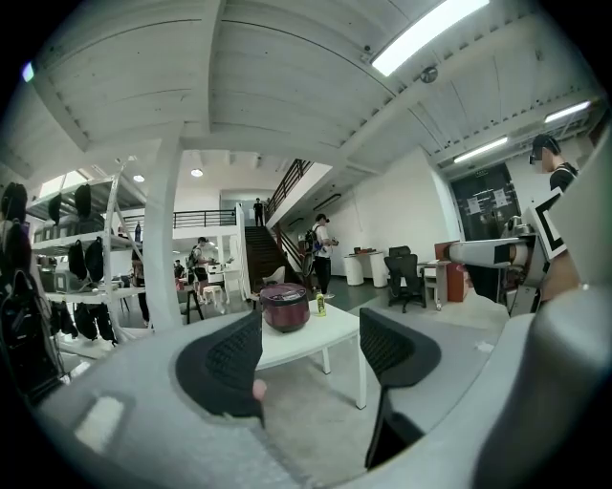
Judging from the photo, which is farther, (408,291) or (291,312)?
(408,291)

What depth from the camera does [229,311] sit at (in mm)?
2513

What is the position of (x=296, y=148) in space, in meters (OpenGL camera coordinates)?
(-0.157, 1.278, -1.801)

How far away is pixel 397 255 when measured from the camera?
2.01m

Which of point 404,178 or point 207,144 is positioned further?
point 404,178

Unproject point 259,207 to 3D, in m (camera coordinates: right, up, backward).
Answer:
(-2.333, 1.561, -6.624)

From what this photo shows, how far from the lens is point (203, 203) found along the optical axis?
534.0cm

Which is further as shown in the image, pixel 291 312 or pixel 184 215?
pixel 184 215

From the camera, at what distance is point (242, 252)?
2.99 metres

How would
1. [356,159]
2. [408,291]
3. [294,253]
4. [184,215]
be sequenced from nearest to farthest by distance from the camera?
1. [408,291]
2. [356,159]
3. [294,253]
4. [184,215]

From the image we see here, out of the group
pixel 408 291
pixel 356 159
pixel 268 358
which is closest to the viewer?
pixel 268 358

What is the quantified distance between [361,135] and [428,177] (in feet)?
4.77

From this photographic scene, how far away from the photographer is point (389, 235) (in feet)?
9.37

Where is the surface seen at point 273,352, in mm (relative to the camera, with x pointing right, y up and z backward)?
(-155, -498, -528)

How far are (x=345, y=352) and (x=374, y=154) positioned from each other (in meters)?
3.22

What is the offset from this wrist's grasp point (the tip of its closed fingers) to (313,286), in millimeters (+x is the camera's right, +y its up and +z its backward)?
(131, -1236, -3799)

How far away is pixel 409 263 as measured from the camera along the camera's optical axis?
1.91 metres

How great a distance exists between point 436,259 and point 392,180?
1.77 metres

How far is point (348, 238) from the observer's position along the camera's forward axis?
393.5 centimetres

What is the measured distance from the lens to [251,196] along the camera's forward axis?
662.0 cm

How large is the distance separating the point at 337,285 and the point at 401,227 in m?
2.12

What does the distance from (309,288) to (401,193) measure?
311.4 centimetres

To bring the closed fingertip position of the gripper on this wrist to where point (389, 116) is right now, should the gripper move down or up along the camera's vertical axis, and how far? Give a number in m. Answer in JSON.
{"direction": "up", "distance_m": 1.634}

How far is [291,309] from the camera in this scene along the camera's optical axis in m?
0.67

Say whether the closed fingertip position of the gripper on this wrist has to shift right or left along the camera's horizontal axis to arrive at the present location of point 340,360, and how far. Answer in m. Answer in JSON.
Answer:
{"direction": "right", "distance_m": 0.348}

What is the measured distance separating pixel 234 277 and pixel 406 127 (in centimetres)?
466.3

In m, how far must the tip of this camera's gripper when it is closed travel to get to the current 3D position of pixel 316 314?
0.91
